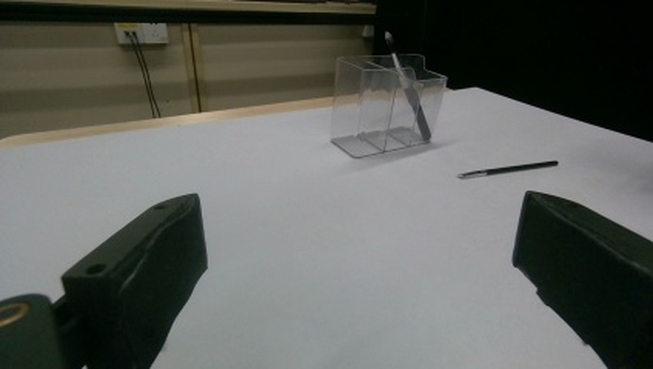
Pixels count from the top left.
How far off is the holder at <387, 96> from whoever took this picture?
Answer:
35.9 centimetres.
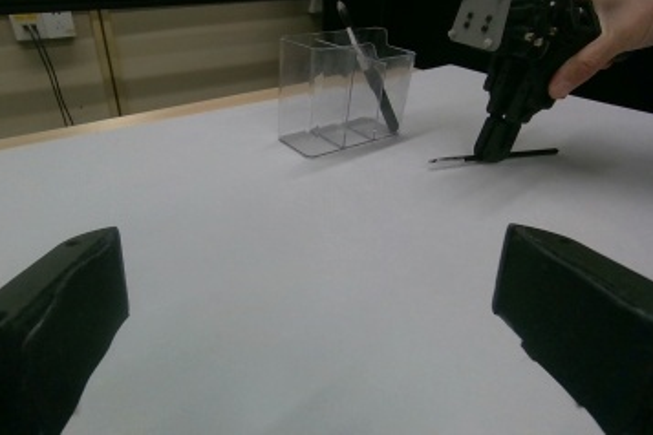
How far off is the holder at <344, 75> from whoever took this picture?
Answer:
35.1 centimetres.
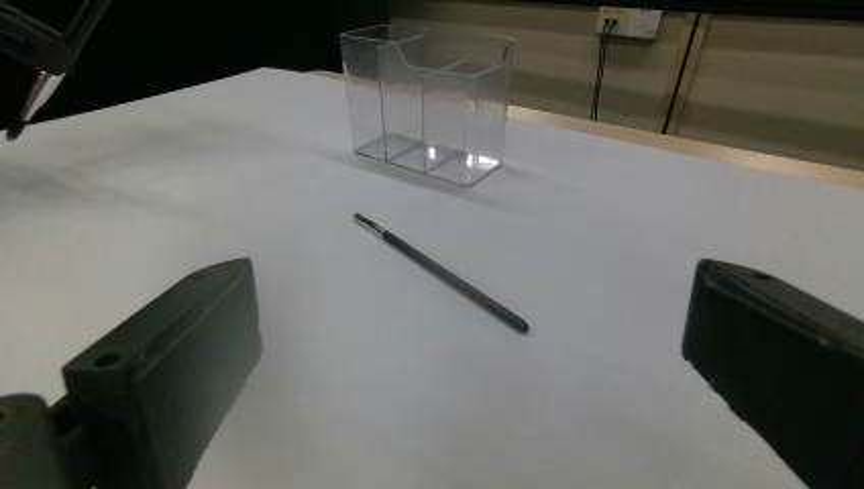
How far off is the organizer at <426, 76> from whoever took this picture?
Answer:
31.4 centimetres.
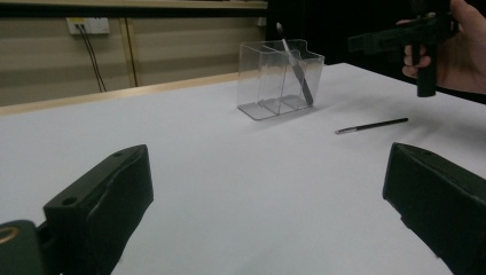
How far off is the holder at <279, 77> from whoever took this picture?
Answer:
35.1 centimetres.
